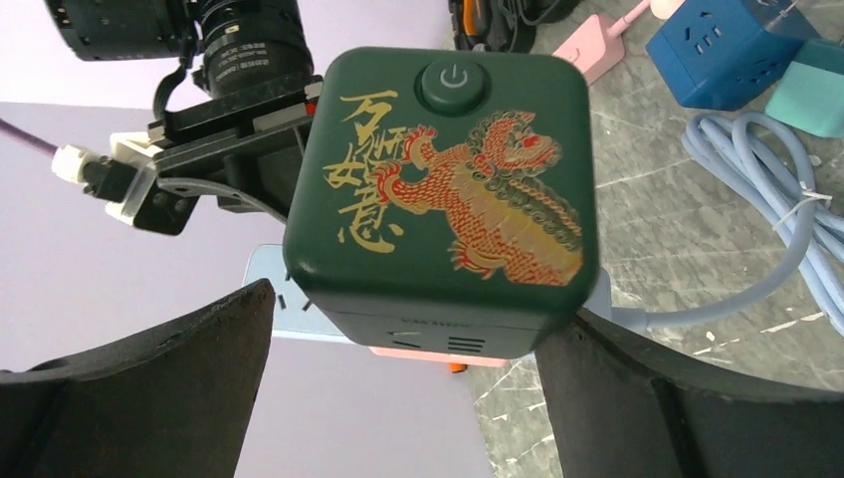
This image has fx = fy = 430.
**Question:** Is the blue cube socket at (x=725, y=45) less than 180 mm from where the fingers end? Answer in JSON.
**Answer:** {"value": false}

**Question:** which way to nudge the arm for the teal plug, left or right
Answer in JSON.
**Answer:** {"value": "right"}

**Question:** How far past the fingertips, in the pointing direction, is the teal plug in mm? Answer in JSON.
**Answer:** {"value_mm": 140}

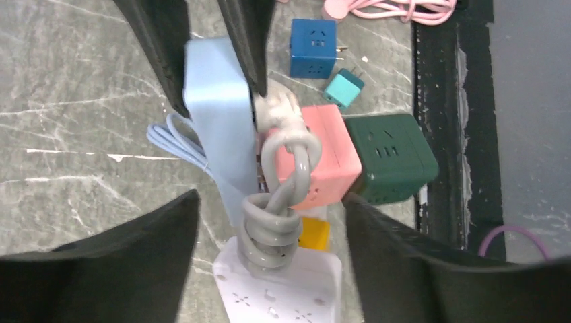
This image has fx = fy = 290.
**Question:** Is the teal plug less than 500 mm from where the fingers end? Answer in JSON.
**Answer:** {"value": true}

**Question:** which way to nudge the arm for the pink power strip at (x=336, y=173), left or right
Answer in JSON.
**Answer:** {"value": "right"}

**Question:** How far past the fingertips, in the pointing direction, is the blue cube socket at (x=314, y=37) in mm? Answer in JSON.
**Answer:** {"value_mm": 287}

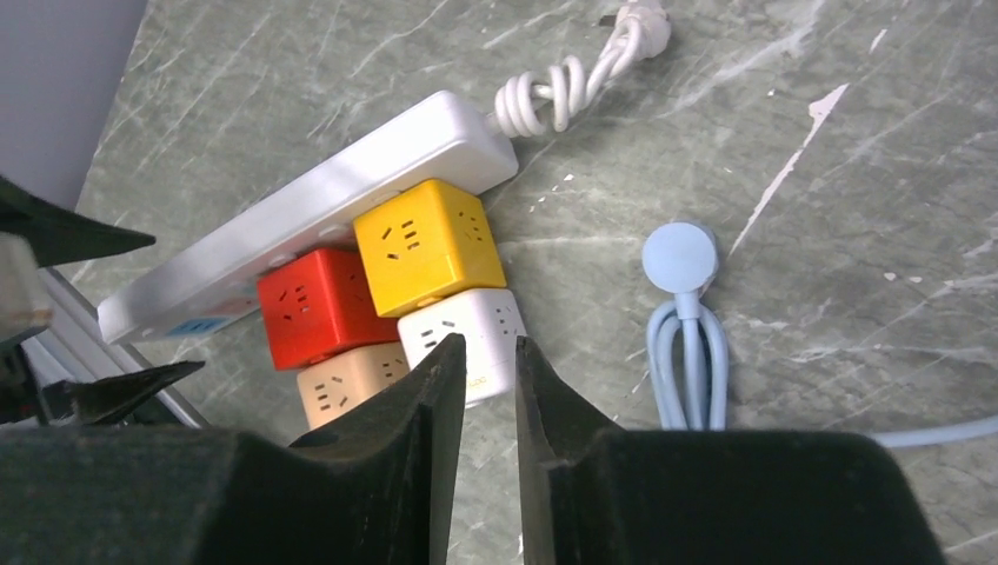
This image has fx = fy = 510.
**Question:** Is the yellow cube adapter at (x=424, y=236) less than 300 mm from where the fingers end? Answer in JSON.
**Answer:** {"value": true}

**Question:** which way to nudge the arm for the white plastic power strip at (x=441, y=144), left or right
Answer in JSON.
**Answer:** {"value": "left"}

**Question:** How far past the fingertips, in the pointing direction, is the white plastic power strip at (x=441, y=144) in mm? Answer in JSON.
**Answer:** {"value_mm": 129}

